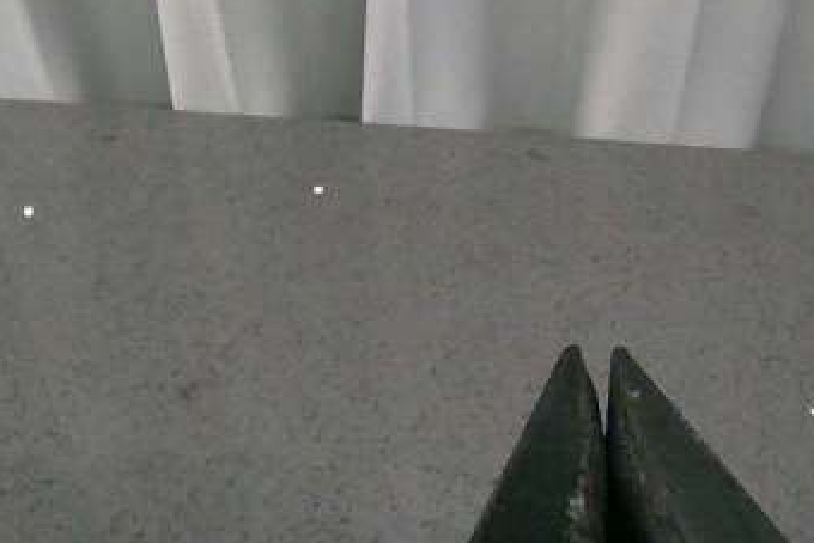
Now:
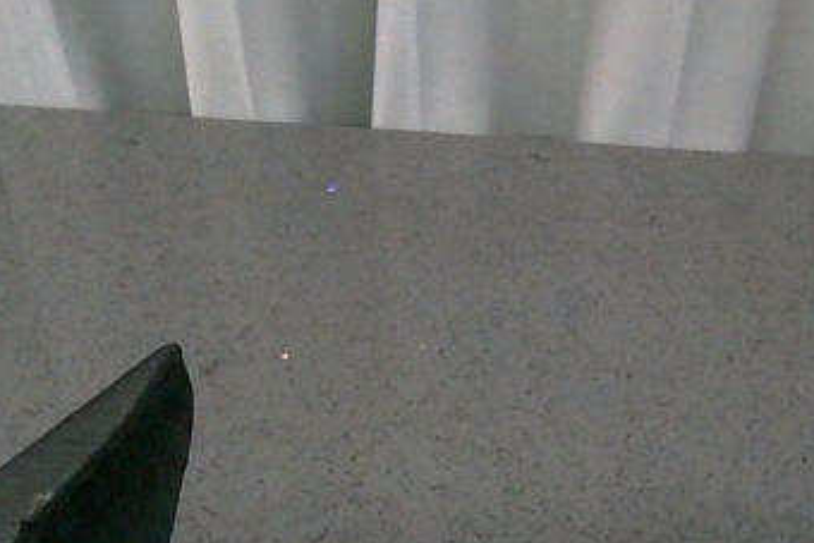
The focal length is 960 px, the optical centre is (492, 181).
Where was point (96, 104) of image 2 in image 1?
[72, 96]
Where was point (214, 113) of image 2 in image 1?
[196, 107]
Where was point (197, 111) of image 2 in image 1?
[178, 104]
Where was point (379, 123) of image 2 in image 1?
[369, 117]
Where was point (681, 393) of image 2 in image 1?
[686, 417]
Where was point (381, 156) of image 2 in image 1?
[371, 154]
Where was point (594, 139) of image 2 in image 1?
[595, 135]
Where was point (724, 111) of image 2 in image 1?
[731, 105]
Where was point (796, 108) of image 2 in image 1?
[805, 104]
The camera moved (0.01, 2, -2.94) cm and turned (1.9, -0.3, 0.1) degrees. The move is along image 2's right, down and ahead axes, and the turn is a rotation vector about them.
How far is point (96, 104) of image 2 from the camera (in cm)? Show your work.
In image 1: (72, 96)
Lens distortion: small
With the camera's turn undone = (72, 96) rotated by (-1.9, 0.3, -0.1) degrees = (79, 129)
Disparity in y = 129 - 104 = 25 px
Pixels from centre = 129 - 181 = -52 px
Depth = (focal length * move down - pixels from centre * move ahead) / disparity = (960 * 2 - (-52) * (-2.94)) / 25 = (1920 - 152.88) / 25 = 1767.12 / 25 = 70.7 cm
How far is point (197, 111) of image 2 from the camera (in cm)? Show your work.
In image 1: (178, 104)
Lens distortion: small
With the camera's turn undone = (178, 104) rotated by (-1.9, 0.3, -0.1) degrees = (184, 137)
Disparity in y = 137 - 111 = 26 px
Pixels from centre = 137 - 181 = -44 px
Depth = (focal length * move down - pixels from centre * move ahead) / disparity = (960 * 2 - (-44) * (-2.94)) / 26 = (1920 - 129.36) / 26 = 1790.64 / 26 = 68.9 cm
